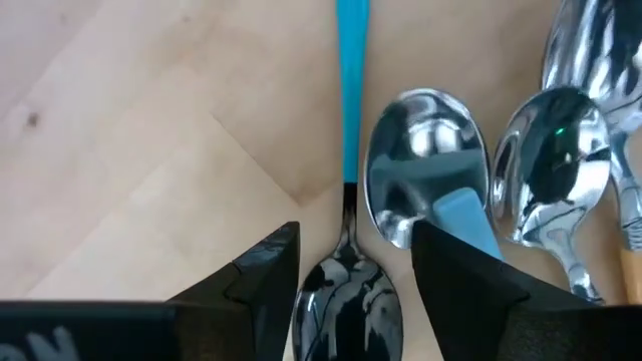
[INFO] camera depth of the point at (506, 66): 0.10 m
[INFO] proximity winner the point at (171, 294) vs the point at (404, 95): the point at (404, 95)
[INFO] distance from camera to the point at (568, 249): 0.11 m
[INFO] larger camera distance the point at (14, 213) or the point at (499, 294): the point at (14, 213)
